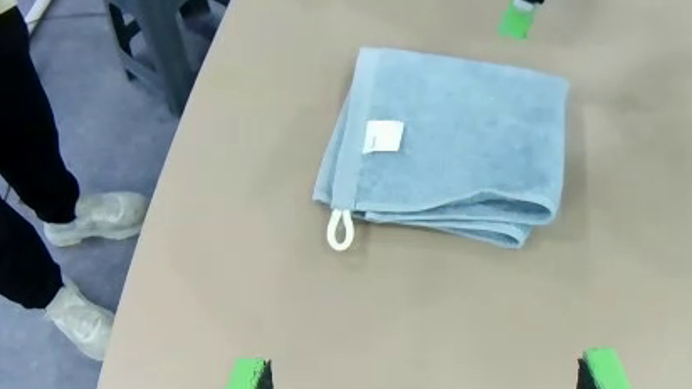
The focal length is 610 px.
The breadth of the towel at <444, 143> is about 197 millimeters.
